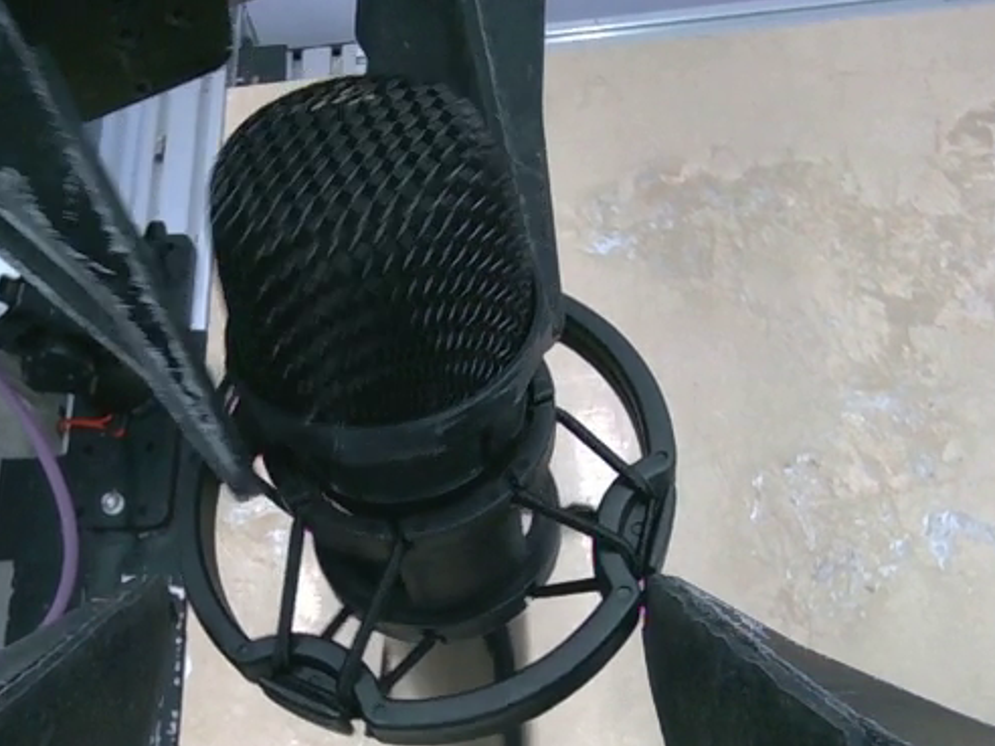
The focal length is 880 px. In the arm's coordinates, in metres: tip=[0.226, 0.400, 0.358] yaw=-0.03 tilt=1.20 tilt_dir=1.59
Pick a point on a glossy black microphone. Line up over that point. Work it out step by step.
Glossy black microphone: pixel (391, 336)
Spot straight below the gripper: (400, 646)
Error right in the picture ≈ 0.005 m
Error up in the picture ≈ 0.032 m
Picture right, in the arm's axes = (cos(yaw), sin(yaw)) = (cos(-0.03), sin(-0.03)) = (1.000, -0.030)
Picture up, in the arm's axes = (-sin(yaw), cos(yaw)) = (0.030, 1.000)
Move = error right × picture right + error up × picture up = 0.005 × (1.000, -0.030) + 0.032 × (0.030, 1.000) = (0.006, 0.032) m
Goal = tip + move = (0.226, 0.400) + (0.006, 0.032) = (0.232, 0.432) m
Length of the move = √(0.006² + 0.032²) = 0.033 m
Lined up before moving (within 0.02 m)? 0.033 ≥ 0.02, so no
